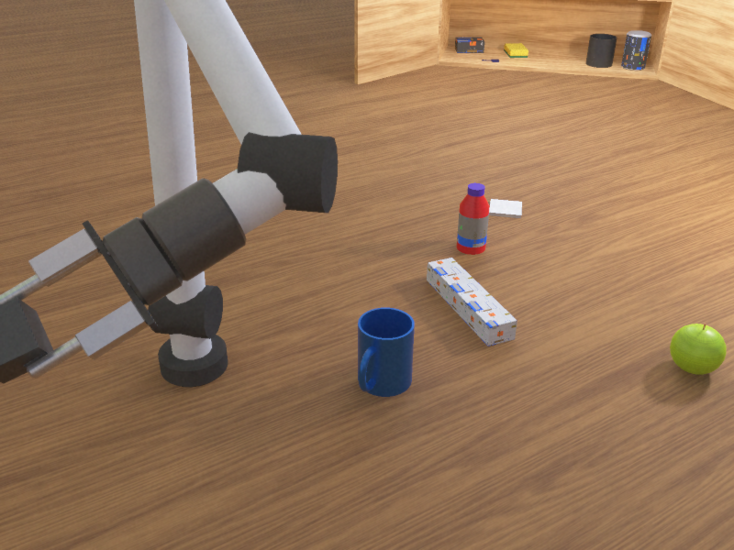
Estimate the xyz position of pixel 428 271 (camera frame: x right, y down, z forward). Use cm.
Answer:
(10.4, -0.5, 126.8)

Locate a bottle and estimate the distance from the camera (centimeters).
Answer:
(472, 221), 132.5 centimeters

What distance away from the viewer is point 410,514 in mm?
843

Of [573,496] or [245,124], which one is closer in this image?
[245,124]

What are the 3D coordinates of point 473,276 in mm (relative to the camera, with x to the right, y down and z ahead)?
(186, 2, 1294)

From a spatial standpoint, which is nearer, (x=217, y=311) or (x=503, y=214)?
(x=217, y=311)

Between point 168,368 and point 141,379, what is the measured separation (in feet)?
0.185

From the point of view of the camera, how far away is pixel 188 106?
2.927ft

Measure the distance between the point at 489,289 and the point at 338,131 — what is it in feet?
2.657

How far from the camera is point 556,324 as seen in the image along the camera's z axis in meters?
1.170

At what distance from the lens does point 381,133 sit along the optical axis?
74.75 inches

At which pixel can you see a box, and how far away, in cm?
(472,302), 115.7 cm

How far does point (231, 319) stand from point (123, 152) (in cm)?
79.1

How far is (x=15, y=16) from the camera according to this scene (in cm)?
303.2

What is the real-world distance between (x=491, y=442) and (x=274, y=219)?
0.710m

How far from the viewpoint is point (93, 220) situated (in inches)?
57.82

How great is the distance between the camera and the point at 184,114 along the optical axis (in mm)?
889

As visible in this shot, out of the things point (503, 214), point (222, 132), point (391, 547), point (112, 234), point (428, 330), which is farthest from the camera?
point (222, 132)

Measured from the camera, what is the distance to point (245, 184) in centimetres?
66.7
